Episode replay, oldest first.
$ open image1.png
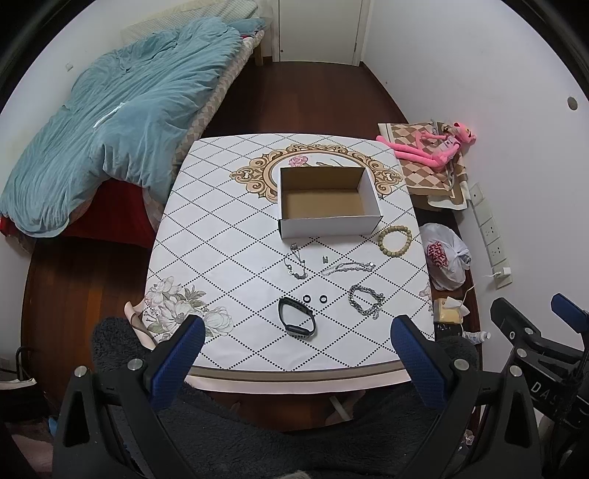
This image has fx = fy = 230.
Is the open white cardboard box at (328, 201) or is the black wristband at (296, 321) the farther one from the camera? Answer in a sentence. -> Out of the open white cardboard box at (328, 201) and the black wristband at (296, 321), the one further from the camera is the open white cardboard box.
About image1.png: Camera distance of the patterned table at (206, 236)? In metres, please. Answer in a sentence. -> The patterned table at (206, 236) sits 0.428 m from the camera.
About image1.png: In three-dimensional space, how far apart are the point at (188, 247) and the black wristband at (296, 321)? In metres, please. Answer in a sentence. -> distance from the point at (188, 247) to the black wristband at (296, 321) is roughly 0.255 m
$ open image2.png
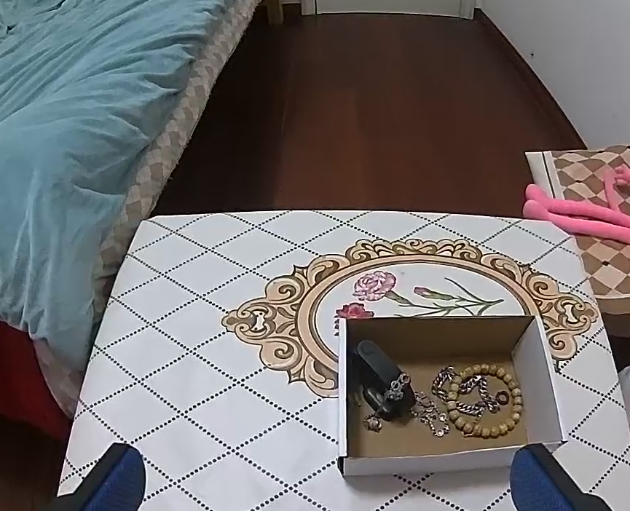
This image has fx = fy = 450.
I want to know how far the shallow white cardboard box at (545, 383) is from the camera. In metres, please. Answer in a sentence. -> The shallow white cardboard box at (545, 383) is at a depth of 0.331 m.
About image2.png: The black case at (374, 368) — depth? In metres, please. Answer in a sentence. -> The camera is separated from the black case at (374, 368) by 0.359 m.
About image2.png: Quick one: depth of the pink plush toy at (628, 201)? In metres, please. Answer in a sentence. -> From the lens, the pink plush toy at (628, 201) is about 0.868 m away.
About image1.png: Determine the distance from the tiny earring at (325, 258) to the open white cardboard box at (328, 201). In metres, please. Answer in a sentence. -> Taking depth into account, the tiny earring at (325, 258) and the open white cardboard box at (328, 201) are 0.129 m apart.
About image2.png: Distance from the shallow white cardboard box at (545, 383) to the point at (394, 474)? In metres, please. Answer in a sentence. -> In the real scene, the point at (394, 474) and the shallow white cardboard box at (545, 383) are separated by 0.153 m, point to point.
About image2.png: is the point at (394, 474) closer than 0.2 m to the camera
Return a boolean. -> False
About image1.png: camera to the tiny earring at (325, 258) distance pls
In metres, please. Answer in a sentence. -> The z-distance from the camera to the tiny earring at (325, 258) is 0.413 m.
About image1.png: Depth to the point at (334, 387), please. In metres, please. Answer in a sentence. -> The distance from the camera to the point at (334, 387) is 0.325 m.
